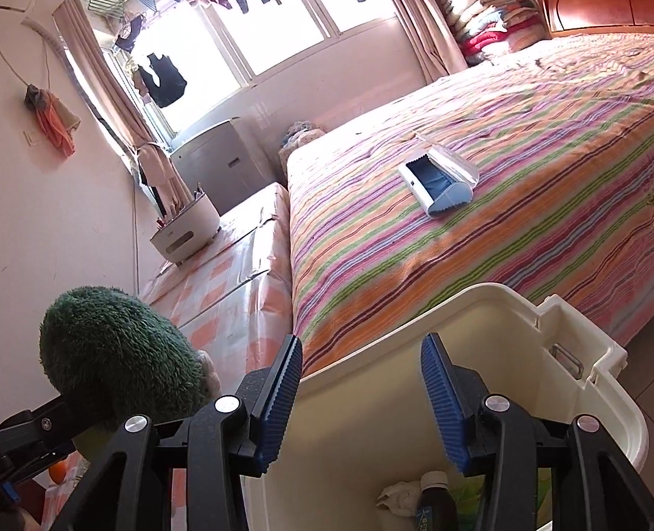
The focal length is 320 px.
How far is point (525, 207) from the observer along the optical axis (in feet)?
0.86

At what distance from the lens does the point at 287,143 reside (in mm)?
2321

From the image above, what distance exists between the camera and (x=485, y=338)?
20.6cm

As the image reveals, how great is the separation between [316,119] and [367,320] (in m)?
2.56

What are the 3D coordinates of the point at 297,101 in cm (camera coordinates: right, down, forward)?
(-27.3, -136.8, 241.6)

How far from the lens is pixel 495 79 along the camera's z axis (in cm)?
80.0

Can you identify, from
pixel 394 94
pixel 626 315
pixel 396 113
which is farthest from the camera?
pixel 394 94

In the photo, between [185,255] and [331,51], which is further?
[331,51]

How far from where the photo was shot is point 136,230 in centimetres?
135.5

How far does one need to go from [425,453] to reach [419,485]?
4.1 centimetres

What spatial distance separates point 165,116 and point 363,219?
2778 millimetres

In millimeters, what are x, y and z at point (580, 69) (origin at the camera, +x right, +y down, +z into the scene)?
(675, -549, 534)

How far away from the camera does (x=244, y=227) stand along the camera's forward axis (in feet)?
2.50

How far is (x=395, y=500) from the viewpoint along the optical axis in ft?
0.82

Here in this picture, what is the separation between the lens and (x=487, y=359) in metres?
0.21

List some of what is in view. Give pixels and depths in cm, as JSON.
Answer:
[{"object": "white bin", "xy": [508, 336], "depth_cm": 19.4}, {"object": "dark bottle", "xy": [436, 517], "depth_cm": 21.1}, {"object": "plush toy", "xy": [116, 351], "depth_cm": 11.6}, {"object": "crumpled white tissue", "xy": [400, 494], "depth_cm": 25.0}]

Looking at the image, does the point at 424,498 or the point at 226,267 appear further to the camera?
the point at 226,267

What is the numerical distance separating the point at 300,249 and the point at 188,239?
489 millimetres
